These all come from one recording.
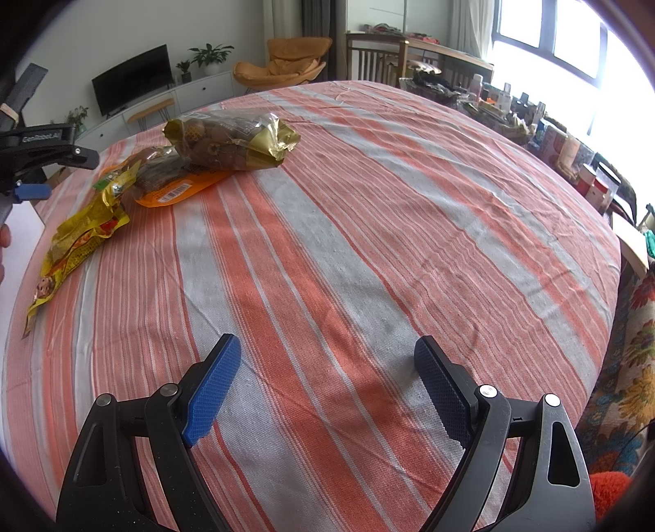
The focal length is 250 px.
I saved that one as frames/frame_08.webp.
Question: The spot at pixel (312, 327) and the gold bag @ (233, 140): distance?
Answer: approximately 16.9 centimetres

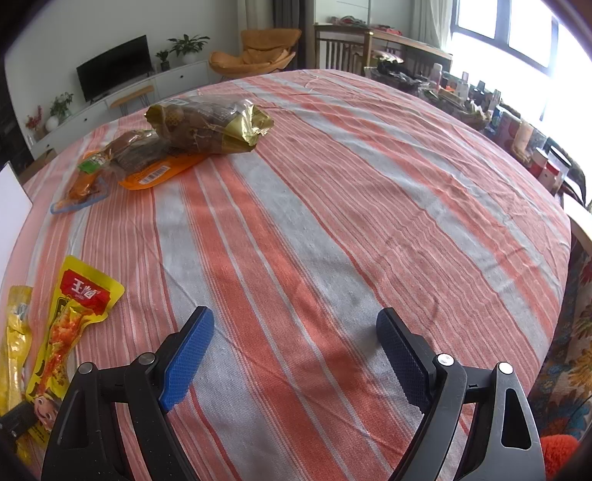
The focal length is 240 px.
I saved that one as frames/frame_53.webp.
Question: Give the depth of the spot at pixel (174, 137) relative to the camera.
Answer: approximately 20.0 centimetres

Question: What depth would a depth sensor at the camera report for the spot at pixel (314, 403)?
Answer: approximately 8.9 centimetres

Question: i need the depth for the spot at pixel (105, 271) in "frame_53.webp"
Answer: approximately 13.3 centimetres

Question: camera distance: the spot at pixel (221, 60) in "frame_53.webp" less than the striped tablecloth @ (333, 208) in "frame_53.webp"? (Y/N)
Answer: N

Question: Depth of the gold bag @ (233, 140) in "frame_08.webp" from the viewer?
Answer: approximately 18.7 centimetres

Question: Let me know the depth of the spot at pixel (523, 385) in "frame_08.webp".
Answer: approximately 9.6 centimetres

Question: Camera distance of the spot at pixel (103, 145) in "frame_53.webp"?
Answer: approximately 29.0 centimetres

